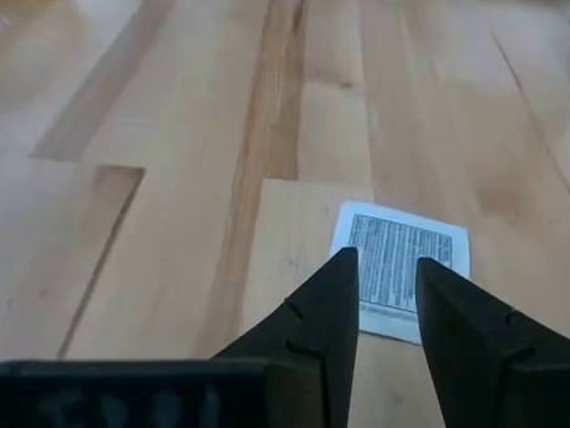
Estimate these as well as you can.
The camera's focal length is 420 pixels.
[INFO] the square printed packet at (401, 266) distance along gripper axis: 3.1 centimetres
